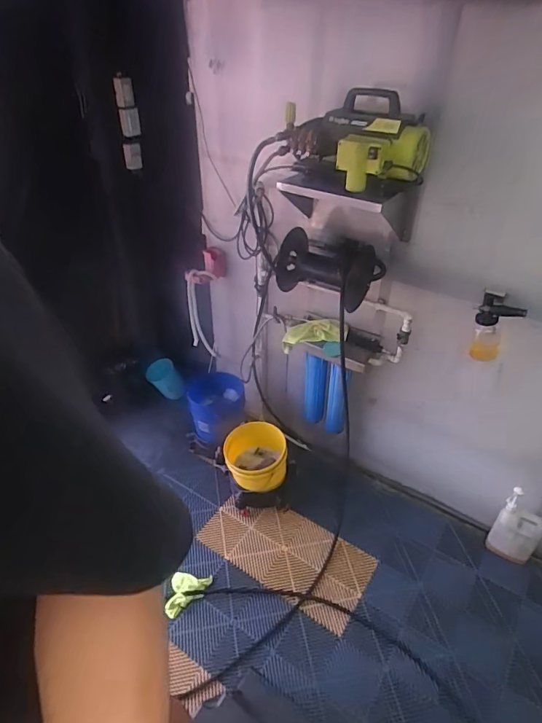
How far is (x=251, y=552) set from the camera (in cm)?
213.8

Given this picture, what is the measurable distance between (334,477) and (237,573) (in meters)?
0.714

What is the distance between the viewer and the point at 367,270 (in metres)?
1.645

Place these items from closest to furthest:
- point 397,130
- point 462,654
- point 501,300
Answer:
point 397,130, point 501,300, point 462,654

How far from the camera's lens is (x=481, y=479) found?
2045mm

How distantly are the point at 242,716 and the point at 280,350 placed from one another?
149.4cm

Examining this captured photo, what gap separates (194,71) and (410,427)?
192.1 centimetres

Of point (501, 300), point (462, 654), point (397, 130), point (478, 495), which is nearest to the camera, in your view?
point (397, 130)

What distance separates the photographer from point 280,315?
2249mm

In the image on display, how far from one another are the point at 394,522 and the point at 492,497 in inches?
18.90

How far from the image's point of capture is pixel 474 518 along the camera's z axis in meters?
2.142

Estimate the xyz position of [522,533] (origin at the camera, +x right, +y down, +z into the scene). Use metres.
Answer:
(1.119, 0.763, 1.996)

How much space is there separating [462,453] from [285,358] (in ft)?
3.117

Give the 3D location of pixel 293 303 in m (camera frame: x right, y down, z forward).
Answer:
(0.110, -0.279, 2.159)

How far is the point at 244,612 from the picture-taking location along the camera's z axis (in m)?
1.906

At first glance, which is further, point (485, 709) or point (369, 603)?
point (369, 603)

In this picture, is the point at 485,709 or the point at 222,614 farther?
the point at 222,614

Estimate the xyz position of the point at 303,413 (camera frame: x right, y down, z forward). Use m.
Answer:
(0.178, 0.286, 2.466)

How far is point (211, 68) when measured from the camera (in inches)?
75.18

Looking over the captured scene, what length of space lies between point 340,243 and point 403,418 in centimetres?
92.4

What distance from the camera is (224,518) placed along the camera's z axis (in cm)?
225.3

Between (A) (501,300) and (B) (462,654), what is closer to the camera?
(A) (501,300)

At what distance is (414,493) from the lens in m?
2.331
